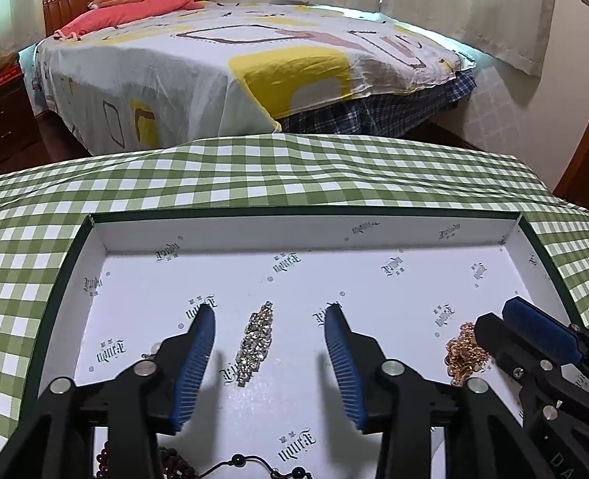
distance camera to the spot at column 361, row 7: 1221 millimetres
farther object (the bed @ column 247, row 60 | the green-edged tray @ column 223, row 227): the bed
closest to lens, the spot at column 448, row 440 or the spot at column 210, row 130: the spot at column 448, row 440
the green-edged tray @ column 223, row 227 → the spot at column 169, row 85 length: 297 millimetres
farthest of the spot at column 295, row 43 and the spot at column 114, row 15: the spot at column 114, row 15
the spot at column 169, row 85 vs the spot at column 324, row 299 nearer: the spot at column 324, row 299
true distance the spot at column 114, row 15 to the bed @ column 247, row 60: 1667 millimetres
